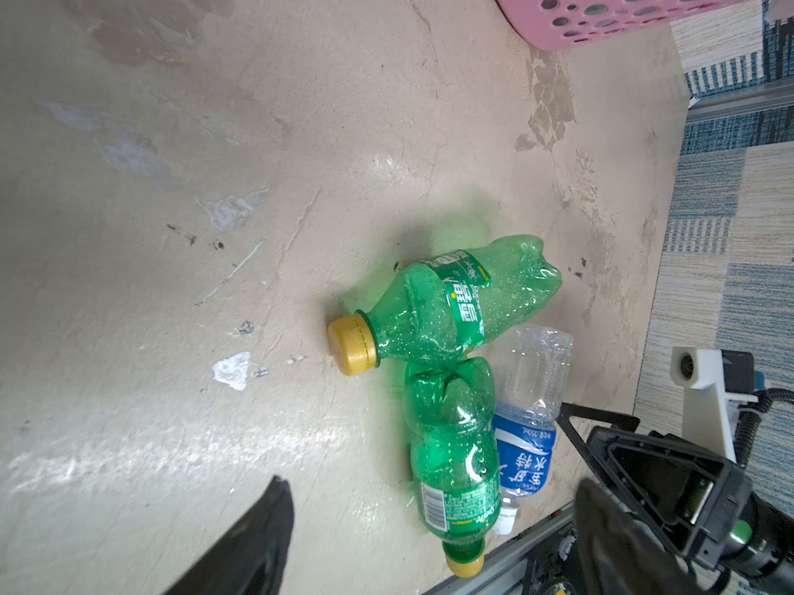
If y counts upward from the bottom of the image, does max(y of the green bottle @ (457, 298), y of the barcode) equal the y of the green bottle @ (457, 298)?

yes

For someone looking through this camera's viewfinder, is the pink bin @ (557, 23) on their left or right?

right

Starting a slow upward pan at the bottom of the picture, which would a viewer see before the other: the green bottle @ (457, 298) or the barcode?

the barcode

